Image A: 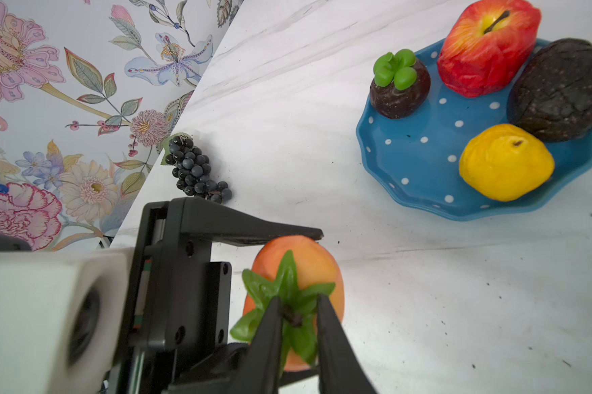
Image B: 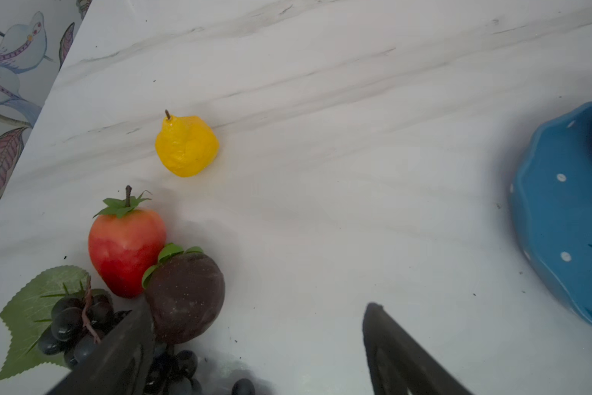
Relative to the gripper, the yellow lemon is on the left.
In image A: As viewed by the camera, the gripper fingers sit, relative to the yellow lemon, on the left.
